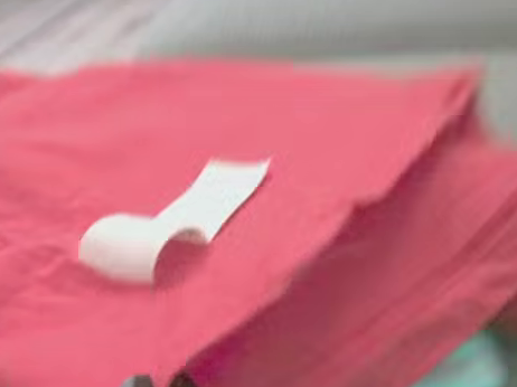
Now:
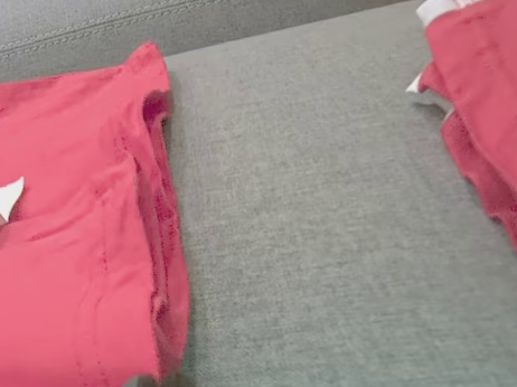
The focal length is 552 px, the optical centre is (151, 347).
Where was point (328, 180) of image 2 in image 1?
out of view
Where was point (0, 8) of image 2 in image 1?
out of view
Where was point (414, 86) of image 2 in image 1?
out of view
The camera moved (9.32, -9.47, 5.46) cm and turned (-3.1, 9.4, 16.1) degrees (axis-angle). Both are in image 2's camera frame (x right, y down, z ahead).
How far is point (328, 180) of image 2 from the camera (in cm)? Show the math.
Same point in image 1: out of view, so can't triangulate
Depth ≈ 17.5 cm
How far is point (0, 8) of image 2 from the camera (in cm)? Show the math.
Same point in image 1: out of view, so can't triangulate
Depth ≈ 46.1 cm
